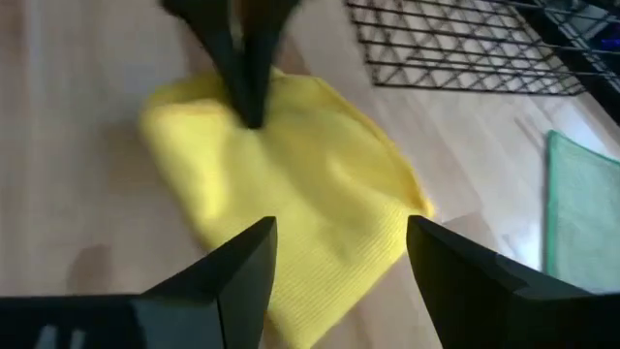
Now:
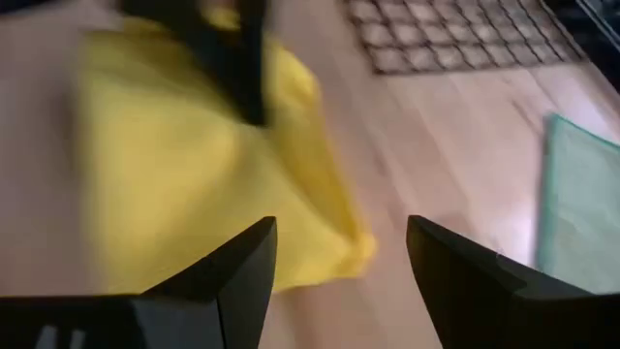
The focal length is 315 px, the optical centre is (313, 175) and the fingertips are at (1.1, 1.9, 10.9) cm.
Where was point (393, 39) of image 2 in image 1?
[396, 59]
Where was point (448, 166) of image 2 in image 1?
[463, 171]
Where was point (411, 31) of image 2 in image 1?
[412, 53]
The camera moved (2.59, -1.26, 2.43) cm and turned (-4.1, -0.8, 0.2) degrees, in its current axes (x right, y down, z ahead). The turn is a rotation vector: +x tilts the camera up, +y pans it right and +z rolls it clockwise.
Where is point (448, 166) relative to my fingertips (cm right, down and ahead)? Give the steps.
In image 1: (463, 171)
Lens distortion: small
Without the rotation = (463, 171) rotated by (4.1, 0.8, -0.2) degrees = (469, 148)
Disparity in x = 469 - 448 = 21 px
Pixels from centre = 469 - 313 = 156 px
Depth = (focal length × move right - pixels from centre × move ahead) / disparity = (315 × 2.59 - 156 × 2.43) / 21 = (815.85 - 379.08) / 21 = 436.77 / 21 = 20.8 cm
Right of the camera = (x - centre x) × depth / focal length = (448 - 313) × 20.8 / 315 = 8.9 cm
Down from the camera = (y - centre y) × depth / focal length = (166 - 175) × 20.8 / 315 = -0.6 cm
From the fingertips = (right, down, depth) - fingertips = (8.9, -0.6, 20.8) - (1.1, 1.9, 10.9) = (7.8, -2.5, 9.9) cm
If I closed now, would that point be between the fingertips? no
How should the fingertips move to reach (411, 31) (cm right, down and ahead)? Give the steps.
In image 1: (412, 53)
Lens distortion: small
Without the rotation = (412, 53) rotated by (4.1, 0.8, -0.2) degrees = (420, 25)
Disparity in x = 420 - 411 = 9 px, too small to triangulate
Estimated depth ≈ 25.6 cm
Right of the camera = (x - centre x) × depth / focal length = (411 - 313) × 25.6 / 315 = 8.0 cm
Down from the camera = (y - centre y) × depth / focal length = (31 - 175) × 25.6 / 315 = -11.7 cm
From the fingertips = (right, down, depth) - fingertips = (8.0, -11.7, 25.6) - (1.1, 1.9, 10.9) = (6.9, -13.6, 14.7) cm
If I closed now, would that point be between the fingertips? no
